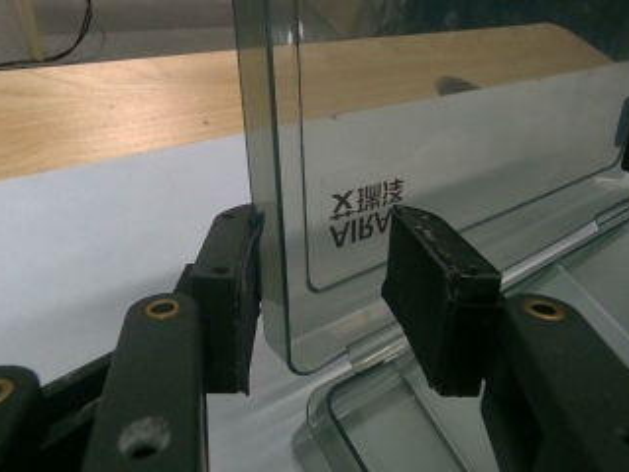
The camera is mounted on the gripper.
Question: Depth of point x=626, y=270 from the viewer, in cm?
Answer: 17.7 cm from the camera.

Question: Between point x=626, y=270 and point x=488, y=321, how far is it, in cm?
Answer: Around 13.8 cm.

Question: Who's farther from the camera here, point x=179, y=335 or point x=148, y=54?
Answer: My answer is point x=148, y=54.

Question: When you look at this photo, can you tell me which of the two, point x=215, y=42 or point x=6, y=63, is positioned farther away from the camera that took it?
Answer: Point x=215, y=42.

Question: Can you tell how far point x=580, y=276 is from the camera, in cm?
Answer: Around 18.3 cm.

